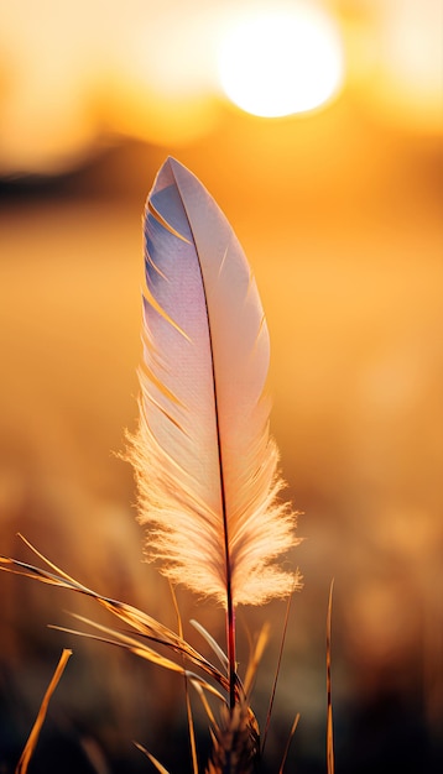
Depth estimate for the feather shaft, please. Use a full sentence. Looking through the camera, the feather shaft is about 25.5 cm away.
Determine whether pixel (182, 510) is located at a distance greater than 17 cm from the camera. Yes.
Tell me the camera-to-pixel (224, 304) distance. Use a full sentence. From the viewpoint of this photo, pixel (224, 304) is 25.4 cm away.
